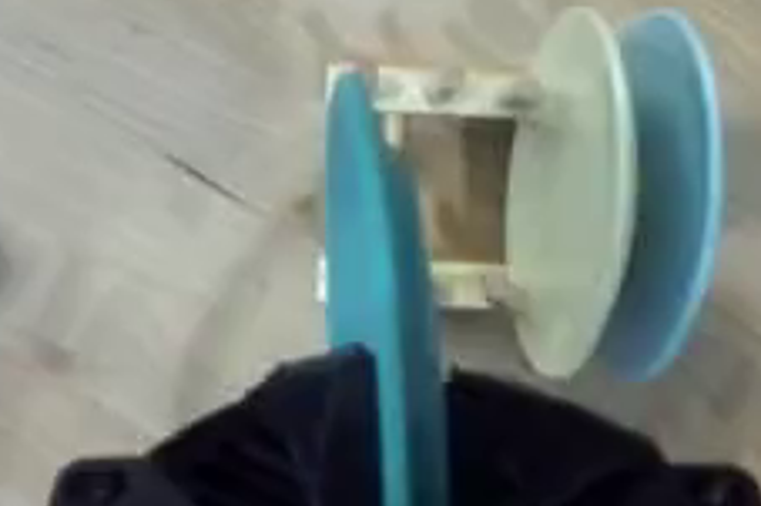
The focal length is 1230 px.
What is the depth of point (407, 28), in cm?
43.9
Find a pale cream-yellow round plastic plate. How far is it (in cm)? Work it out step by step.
Location: (574, 149)
Endpoints: (571, 11), (571, 373)
Apparent span = 373 - 11 = 362 px
Real span ≈ 11.1 cm
Depth = focal length · real span / apparent span = 1230 · 11.1 / 362 = 37.7 cm
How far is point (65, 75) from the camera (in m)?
0.438
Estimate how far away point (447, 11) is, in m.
0.439
